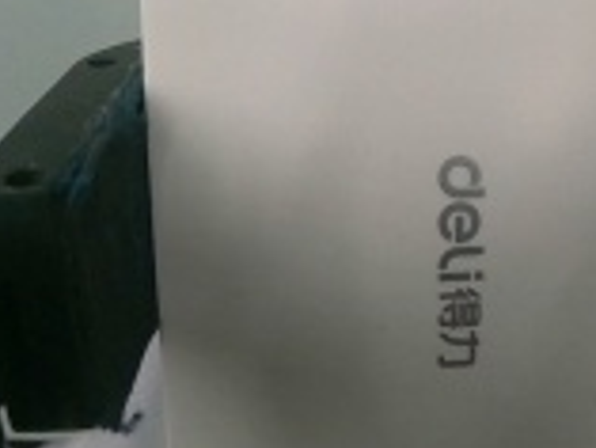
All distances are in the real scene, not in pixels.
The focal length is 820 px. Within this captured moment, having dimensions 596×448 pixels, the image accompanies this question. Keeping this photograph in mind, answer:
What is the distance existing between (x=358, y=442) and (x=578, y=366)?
0.083 feet

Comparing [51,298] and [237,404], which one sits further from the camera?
[237,404]

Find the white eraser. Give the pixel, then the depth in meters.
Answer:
(442, 168), 0.082 meters

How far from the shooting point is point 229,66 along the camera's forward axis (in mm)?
82

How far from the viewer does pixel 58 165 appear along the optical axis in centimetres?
7.1

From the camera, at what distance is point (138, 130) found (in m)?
0.085

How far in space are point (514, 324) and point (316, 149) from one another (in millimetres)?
28

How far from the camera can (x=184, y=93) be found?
0.084 m

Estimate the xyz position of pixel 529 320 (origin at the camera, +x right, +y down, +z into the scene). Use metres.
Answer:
(0.024, 0.010, 0.085)

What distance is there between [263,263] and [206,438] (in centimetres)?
2.2

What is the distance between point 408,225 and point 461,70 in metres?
0.017

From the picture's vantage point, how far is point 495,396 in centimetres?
8.9

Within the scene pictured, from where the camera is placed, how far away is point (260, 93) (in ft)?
0.270

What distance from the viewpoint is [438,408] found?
0.090 meters

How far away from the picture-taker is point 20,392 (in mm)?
76

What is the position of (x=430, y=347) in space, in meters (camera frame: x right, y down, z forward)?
(0.014, 0.013, 0.087)
